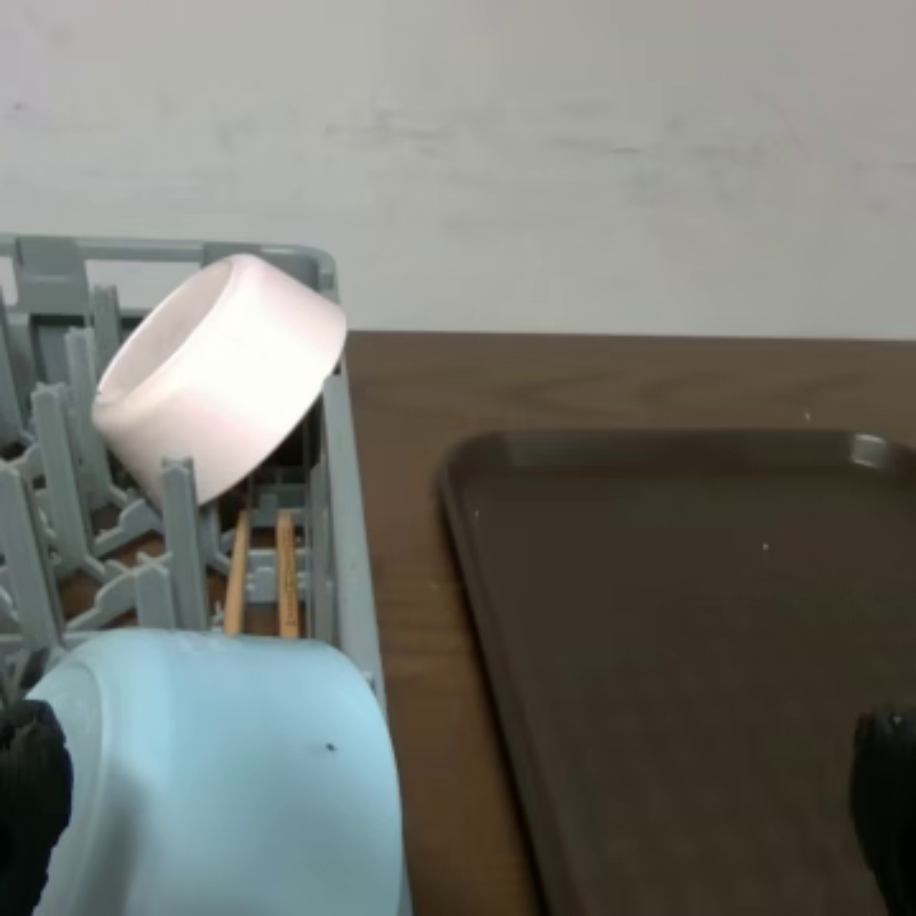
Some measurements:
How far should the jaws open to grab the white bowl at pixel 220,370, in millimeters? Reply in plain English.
The white bowl at pixel 220,370 has a width of 103 millimeters.
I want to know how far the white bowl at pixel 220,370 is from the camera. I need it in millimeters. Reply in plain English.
The white bowl at pixel 220,370 appears at a camera distance of 312 millimeters.
